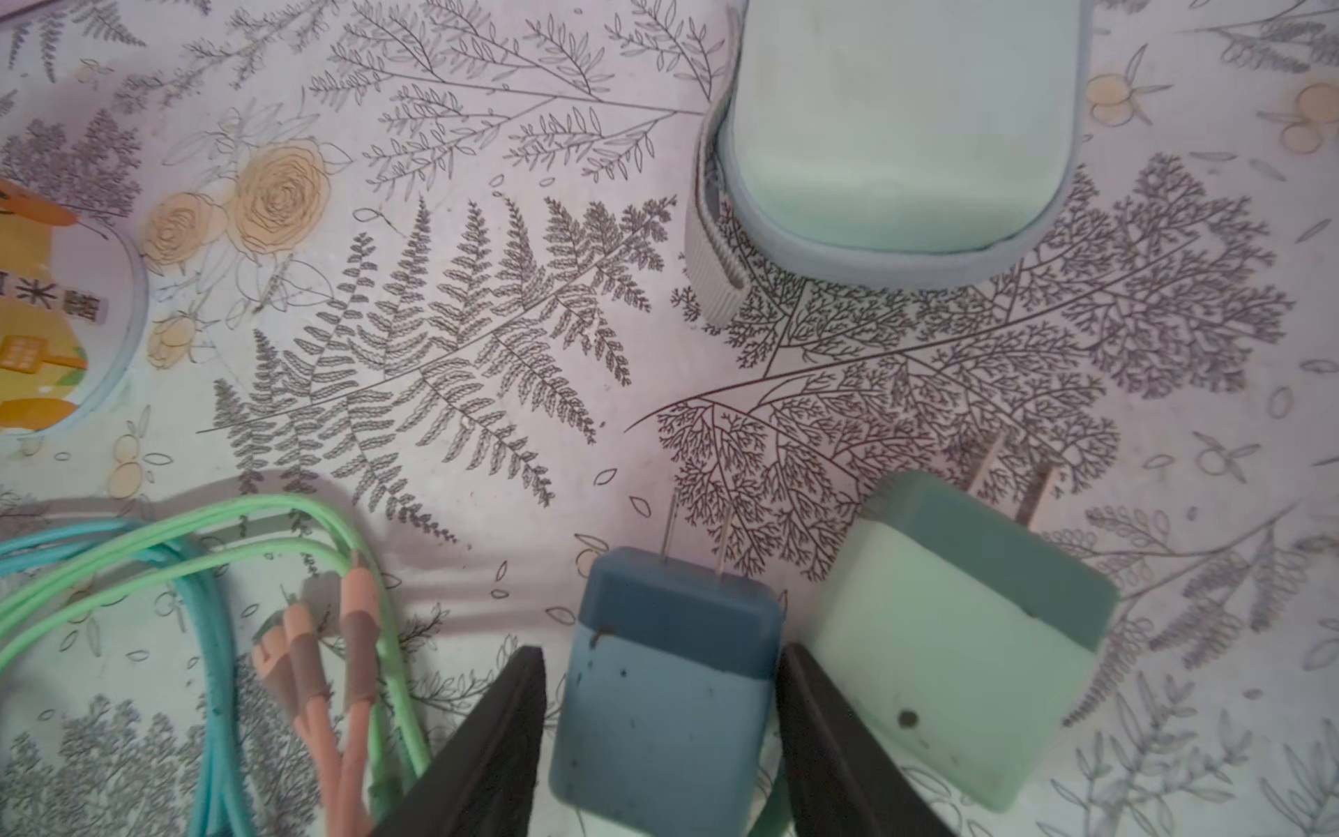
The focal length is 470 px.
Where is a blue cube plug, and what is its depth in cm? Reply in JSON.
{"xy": [667, 689], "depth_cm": 9.0}
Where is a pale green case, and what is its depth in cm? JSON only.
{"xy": [898, 123], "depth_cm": 9.0}
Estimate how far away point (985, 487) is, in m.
0.11
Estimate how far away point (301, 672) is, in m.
0.12
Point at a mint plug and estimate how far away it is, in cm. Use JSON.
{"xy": [956, 653], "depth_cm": 8.5}
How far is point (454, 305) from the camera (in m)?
0.14
